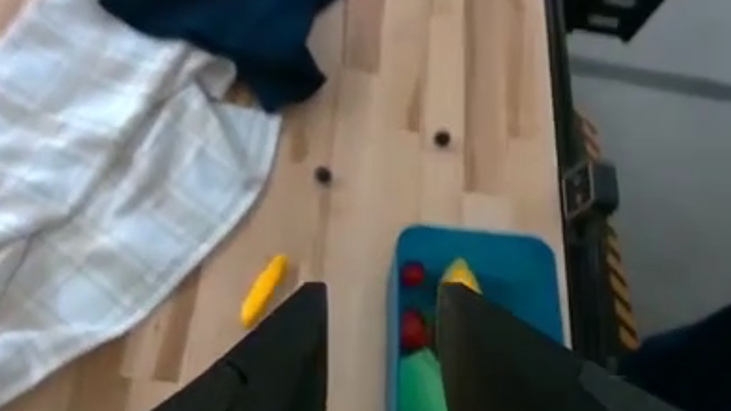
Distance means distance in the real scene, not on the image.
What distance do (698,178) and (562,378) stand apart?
194.9cm

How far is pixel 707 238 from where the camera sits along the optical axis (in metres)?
1.687

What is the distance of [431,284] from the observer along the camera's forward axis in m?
0.516

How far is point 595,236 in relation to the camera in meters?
0.534

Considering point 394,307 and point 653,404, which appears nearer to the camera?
point 653,404

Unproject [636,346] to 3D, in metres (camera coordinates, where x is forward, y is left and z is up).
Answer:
(1.408, -0.620, -0.323)

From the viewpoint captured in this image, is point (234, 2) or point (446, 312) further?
point (234, 2)

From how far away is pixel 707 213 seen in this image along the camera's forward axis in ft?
5.658

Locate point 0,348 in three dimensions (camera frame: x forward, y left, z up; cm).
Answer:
(40.5, 25.4, -9.9)

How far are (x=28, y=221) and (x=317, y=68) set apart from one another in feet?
0.932

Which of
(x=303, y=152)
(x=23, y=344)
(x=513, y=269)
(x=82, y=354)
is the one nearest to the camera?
(x=23, y=344)

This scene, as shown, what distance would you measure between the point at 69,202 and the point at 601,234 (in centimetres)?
44.9

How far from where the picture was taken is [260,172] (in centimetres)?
53.8

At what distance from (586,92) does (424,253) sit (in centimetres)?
153.6

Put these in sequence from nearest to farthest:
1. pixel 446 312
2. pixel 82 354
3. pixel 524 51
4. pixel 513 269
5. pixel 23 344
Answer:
1. pixel 446 312
2. pixel 23 344
3. pixel 82 354
4. pixel 513 269
5. pixel 524 51

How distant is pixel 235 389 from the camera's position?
66 millimetres

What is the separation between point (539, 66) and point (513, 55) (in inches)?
1.19

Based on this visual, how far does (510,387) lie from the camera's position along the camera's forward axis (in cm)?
7.4

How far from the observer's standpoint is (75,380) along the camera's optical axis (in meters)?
0.437

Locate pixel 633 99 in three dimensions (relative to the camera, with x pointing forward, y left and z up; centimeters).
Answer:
(187.5, -81.2, 32.1)

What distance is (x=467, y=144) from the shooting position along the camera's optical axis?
596 mm

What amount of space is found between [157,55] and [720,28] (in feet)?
6.985

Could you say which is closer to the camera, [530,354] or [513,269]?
[530,354]
